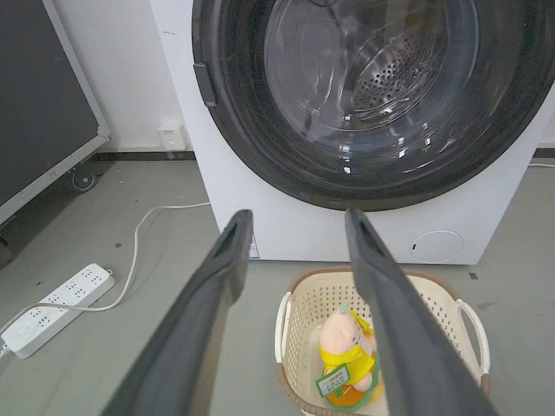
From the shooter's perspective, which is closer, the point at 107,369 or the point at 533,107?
the point at 533,107

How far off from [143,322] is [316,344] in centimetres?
39.8

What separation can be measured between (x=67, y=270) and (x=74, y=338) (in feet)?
0.81

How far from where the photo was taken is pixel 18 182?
2.779ft

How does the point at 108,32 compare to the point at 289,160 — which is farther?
the point at 108,32

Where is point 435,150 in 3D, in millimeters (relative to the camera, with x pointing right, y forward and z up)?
(247, 417, 90)

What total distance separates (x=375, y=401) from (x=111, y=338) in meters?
0.56

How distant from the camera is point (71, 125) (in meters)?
1.00

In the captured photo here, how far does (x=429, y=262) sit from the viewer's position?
635 mm

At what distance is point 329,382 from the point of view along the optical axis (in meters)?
0.39

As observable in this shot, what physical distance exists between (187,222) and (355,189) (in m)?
0.62

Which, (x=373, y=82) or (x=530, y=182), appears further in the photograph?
(x=530, y=182)

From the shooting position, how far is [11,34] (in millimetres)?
779

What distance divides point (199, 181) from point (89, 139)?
42.1 cm

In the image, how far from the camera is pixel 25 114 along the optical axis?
84.7 cm

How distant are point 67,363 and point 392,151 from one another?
77.8cm

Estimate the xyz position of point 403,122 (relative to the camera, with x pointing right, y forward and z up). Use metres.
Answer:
(0.218, 0.467, 0.150)

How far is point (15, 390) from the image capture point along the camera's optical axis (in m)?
0.59

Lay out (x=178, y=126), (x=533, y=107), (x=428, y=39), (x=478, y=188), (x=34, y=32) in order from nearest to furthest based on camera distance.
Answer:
(x=533, y=107)
(x=428, y=39)
(x=478, y=188)
(x=34, y=32)
(x=178, y=126)

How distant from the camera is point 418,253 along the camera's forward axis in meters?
0.62

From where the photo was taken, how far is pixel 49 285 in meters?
0.80

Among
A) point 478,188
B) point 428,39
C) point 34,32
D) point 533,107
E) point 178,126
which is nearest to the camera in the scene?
point 533,107

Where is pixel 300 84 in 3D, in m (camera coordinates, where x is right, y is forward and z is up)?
(0.037, 0.457, 0.205)
